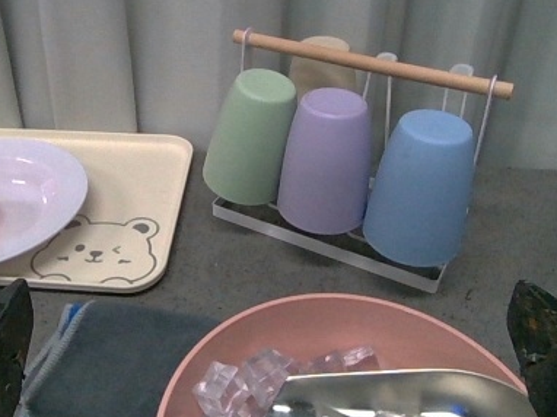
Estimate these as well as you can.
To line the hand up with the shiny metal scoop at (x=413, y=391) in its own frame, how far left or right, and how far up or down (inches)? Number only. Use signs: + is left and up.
(-4, -7)

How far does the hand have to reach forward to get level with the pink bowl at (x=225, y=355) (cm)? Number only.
16

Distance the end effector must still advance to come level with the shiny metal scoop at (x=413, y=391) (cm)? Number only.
13

